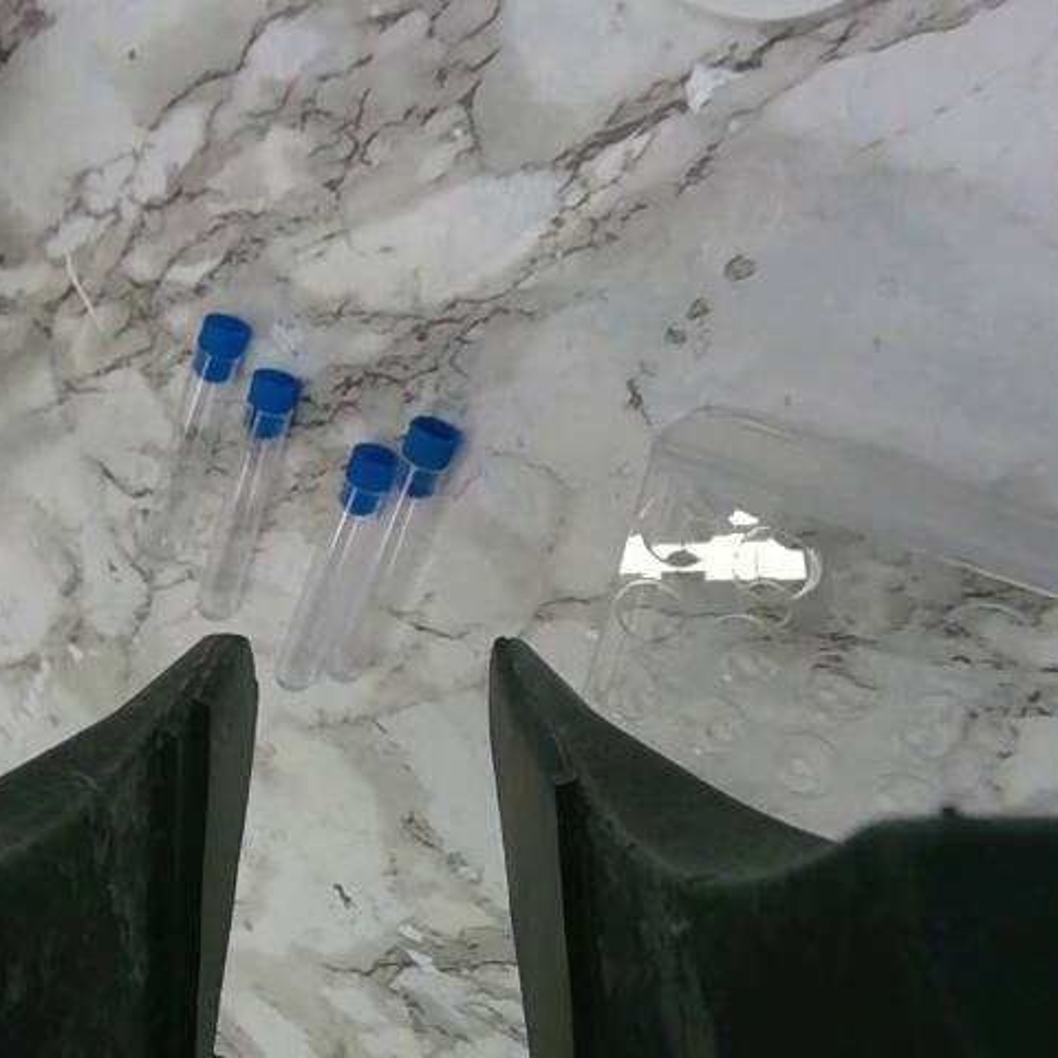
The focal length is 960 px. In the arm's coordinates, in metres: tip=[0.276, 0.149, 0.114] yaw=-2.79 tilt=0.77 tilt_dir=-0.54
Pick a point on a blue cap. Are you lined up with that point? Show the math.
Blue cap: at (373, 461)
Spot straight below the gripper: (599, 508)
Offset right in the picture: about -0.058 m
Offset up in the picture: about 0.006 m
Picture right, in the arm's axes = (cos(yaw), sin(yaw)) = (cos(-2.79), sin(-2.79)) = (-0.939, -0.344)
Picture up, in the arm's axes = (-sin(yaw), cos(yaw)) = (0.344, -0.939)
Move = offset right * picture right + offset up * picture up = -0.058 * (-0.939, -0.344) + 0.006 * (0.344, -0.939) = (0.057, 0.014) m
New position = tip + move = (0.276, 0.149) + (0.057, 0.014) = (0.333, 0.163) m
Length of the move = sqrt(0.057^2 + 0.014^2) = 0.059 m
Lined up (within 0.02 m)? 0.059 >= 0.02, so no
